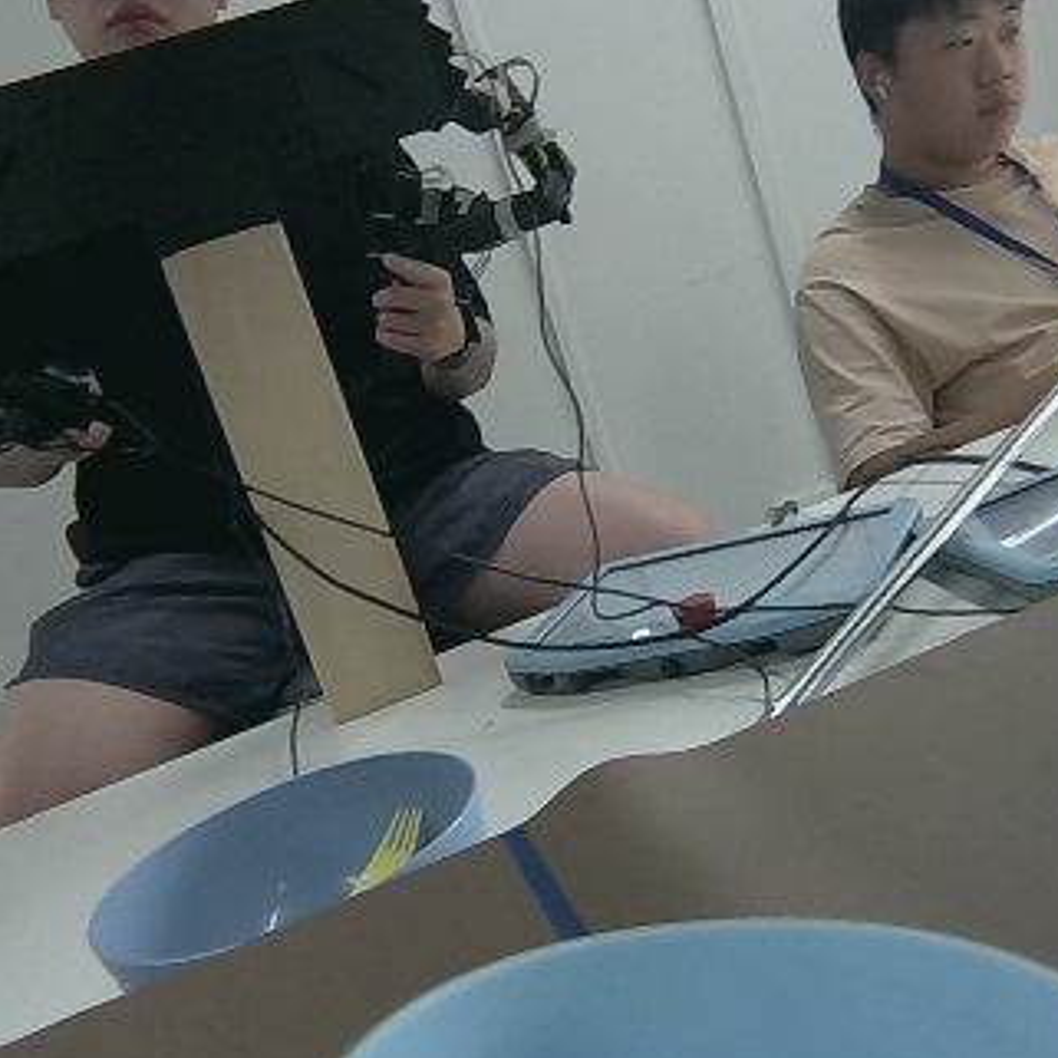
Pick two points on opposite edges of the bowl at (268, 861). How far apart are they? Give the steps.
True size ~ 19.3 cm
Edge pixels: (91, 937), (472, 773)
Size in pixels = sqrt((472 - 91)**2 + (937 - 773)**2) = 415 px
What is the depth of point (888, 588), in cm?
102.5
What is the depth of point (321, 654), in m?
1.227
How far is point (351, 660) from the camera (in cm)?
123.1
